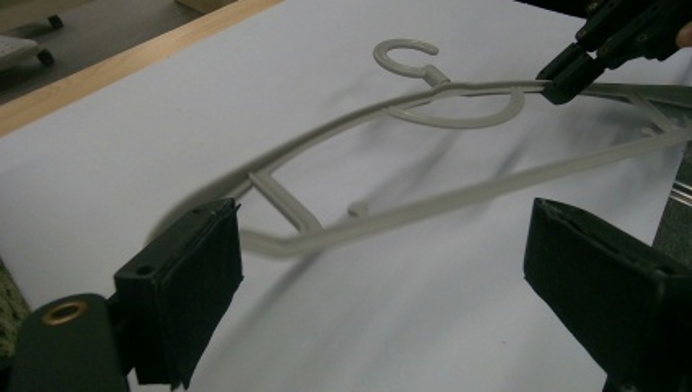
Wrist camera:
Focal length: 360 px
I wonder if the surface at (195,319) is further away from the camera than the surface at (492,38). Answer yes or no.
No.
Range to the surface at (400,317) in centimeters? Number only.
22.3
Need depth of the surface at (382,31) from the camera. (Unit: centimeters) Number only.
44.6
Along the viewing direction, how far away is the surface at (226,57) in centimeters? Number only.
41.2
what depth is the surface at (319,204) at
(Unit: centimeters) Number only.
27.8
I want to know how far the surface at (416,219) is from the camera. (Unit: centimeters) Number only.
26.3
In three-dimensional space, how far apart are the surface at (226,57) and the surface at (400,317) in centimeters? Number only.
35.0
